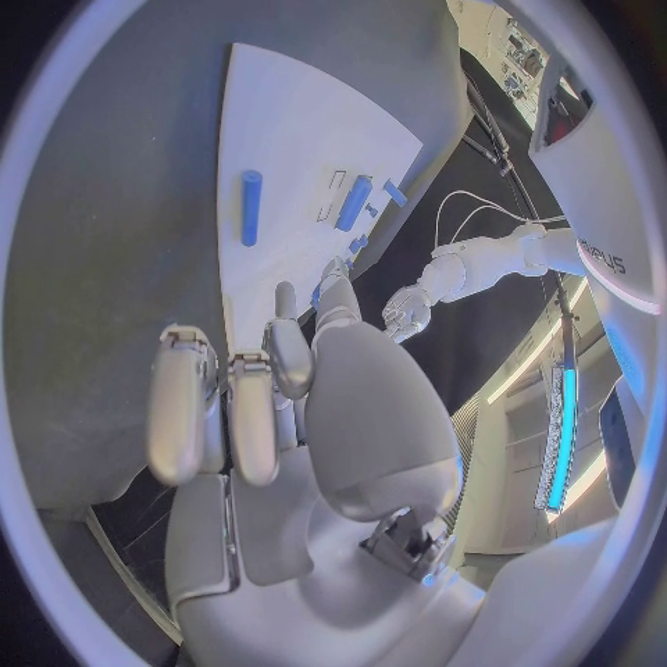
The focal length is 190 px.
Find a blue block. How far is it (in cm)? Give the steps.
Pixel: (355, 202)
Edge pixels: (340, 230), (367, 177)
Size in the image = √((367 − 340)² + (230 − 177)²) = 59 px
Real size ≈ 6.4 cm
Depth = focal length × real size ÷ size in the image = 190 × 6.4 ÷ 59 = 20.6 cm
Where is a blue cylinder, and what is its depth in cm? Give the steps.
Pixel: (250, 207)
Edge pixels: (252, 170), (252, 245)
Size in the image = 245 − 170 = 75 px
Real size ≈ 4.9 cm
Depth = focal length × real size ÷ size in the image = 190 × 4.9 ÷ 75 = 12.4 cm
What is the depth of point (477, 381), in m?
0.970
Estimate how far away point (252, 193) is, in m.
0.107
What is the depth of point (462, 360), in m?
0.976
